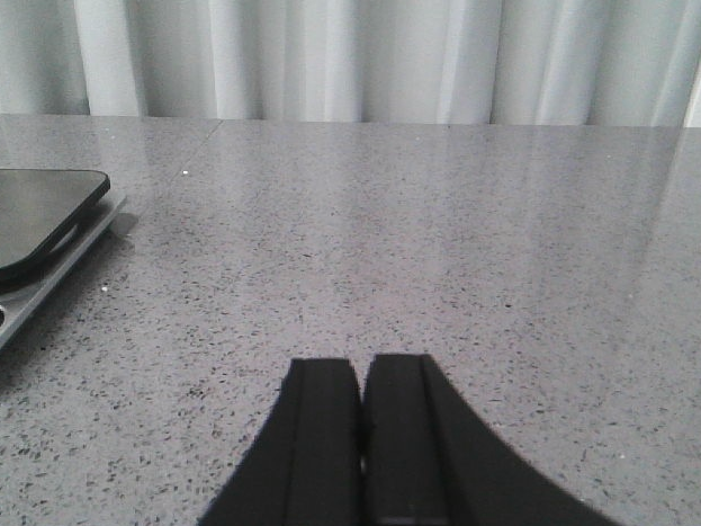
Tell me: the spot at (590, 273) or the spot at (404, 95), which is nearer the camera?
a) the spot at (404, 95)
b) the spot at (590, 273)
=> b
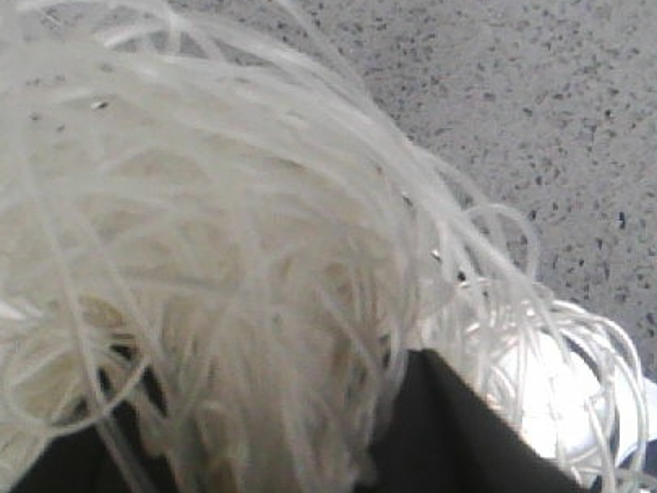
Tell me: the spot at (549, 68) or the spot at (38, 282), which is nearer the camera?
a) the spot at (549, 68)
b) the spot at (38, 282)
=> b
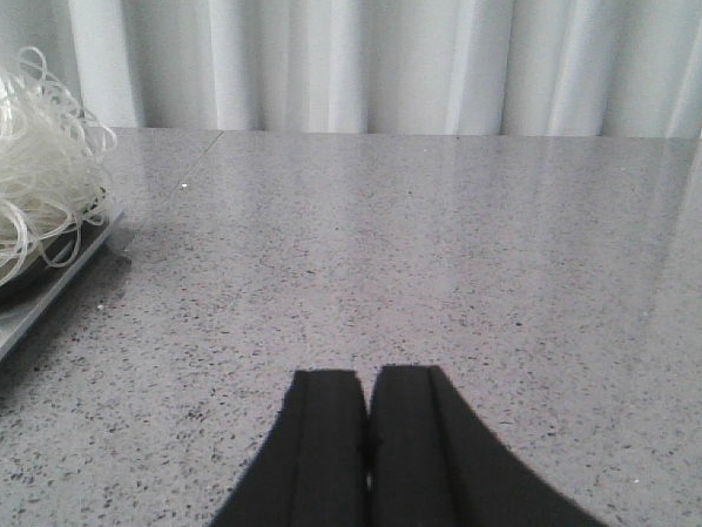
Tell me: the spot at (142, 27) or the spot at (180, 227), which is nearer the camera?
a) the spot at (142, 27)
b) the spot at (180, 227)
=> b
